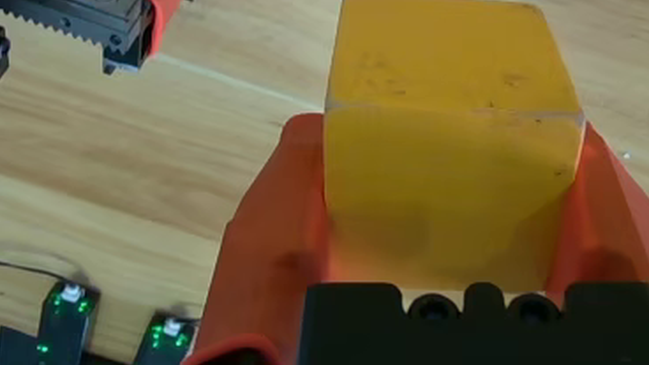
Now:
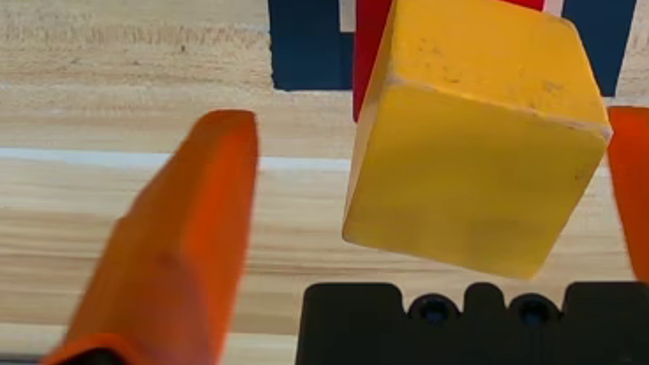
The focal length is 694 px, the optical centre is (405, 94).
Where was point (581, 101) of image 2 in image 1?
moved
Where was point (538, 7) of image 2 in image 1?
out of view
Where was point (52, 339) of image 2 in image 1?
out of view
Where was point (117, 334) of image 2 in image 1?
on the gripper
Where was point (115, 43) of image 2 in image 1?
out of view
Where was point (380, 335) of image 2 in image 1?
on the gripper
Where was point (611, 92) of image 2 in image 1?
out of view
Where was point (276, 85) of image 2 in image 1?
out of view
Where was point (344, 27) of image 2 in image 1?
out of view
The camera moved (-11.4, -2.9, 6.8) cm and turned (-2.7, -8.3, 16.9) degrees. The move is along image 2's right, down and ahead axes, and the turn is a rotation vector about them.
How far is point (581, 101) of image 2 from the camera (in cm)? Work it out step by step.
In image 1: it moved, so can't triangulate
Depth by eye ≈ 12.0 cm
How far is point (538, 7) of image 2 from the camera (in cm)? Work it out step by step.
In image 1: out of view, so can't triangulate
Depth by eye ≈ 14.6 cm
